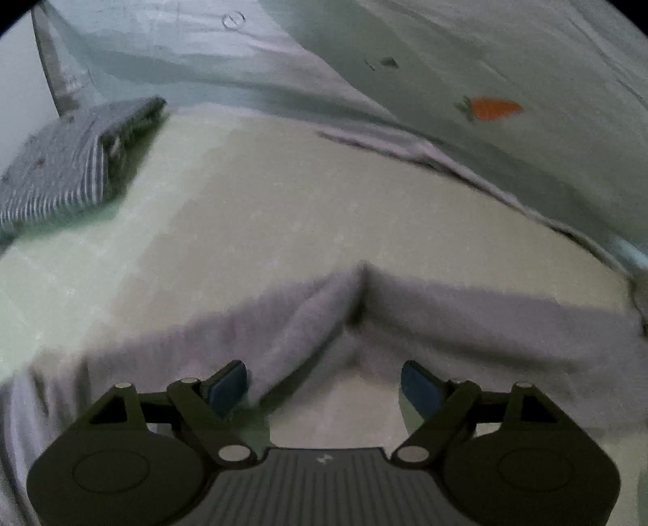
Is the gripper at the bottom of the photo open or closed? The gripper is open.
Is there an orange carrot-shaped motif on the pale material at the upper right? Yes, there is.
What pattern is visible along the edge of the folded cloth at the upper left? Thin light and dark stripes
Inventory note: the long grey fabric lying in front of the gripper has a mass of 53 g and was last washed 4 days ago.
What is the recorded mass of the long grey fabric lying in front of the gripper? 53 g
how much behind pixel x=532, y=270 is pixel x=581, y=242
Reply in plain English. That's about 0.053 meters.
